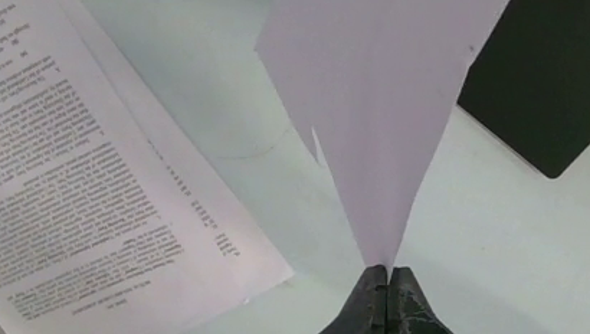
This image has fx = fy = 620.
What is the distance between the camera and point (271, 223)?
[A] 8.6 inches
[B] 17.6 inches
[B] 17.6 inches
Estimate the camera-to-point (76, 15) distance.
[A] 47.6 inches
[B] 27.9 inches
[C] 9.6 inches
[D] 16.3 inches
[D] 16.3 inches
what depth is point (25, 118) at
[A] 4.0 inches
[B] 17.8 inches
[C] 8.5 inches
[B] 17.8 inches
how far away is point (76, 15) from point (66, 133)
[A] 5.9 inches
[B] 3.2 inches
[B] 3.2 inches
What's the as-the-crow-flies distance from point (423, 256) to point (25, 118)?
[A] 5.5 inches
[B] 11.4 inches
[B] 11.4 inches
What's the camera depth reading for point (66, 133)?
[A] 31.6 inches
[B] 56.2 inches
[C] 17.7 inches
[C] 17.7 inches
